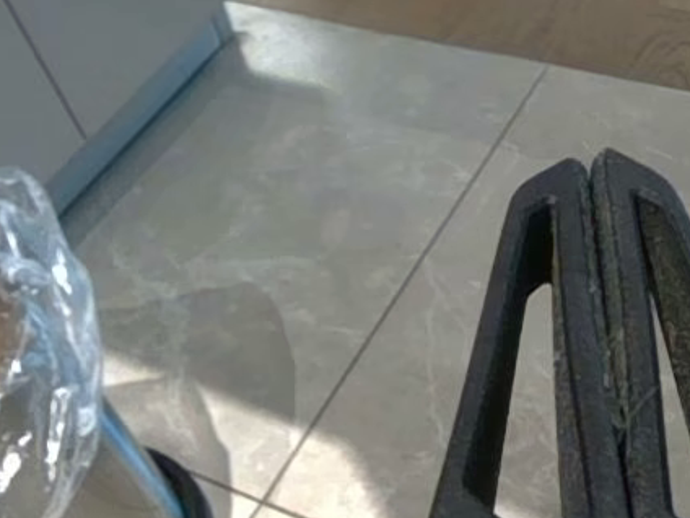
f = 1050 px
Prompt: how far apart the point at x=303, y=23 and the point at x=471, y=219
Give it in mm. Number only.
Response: 402

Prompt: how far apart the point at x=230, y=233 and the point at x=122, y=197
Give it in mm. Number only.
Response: 143

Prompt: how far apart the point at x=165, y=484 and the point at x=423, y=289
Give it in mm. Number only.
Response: 289

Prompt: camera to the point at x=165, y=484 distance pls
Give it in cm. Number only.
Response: 85.7

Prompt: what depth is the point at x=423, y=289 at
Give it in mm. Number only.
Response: 981

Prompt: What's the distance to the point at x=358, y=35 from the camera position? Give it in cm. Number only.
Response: 124.9

